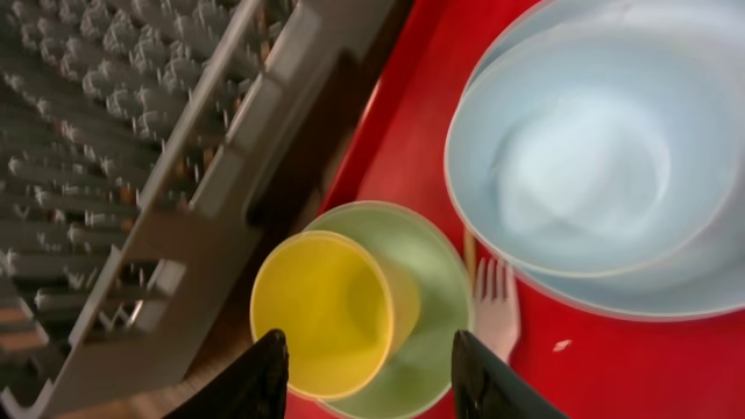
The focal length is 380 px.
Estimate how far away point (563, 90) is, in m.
0.224
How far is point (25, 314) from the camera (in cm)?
31.0
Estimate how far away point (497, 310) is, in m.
0.216
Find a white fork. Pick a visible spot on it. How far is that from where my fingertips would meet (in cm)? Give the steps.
Where the fingertips would meet: at (368, 347), depth ≈ 9.5 cm
White fork: at (495, 292), depth ≈ 22.1 cm
Forward = object depth - fingertip depth = 22.1 - 9.5 = 12.6 cm
Right of the fingertips ≈ 7.4 cm
Down from the fingertips ≈ 1.5 cm
Distance = sqrt(forward^2 + right^2 + down^2) = sqrt(12.6^2 + 7.4^2 + 1.5^2) = 14.7 cm
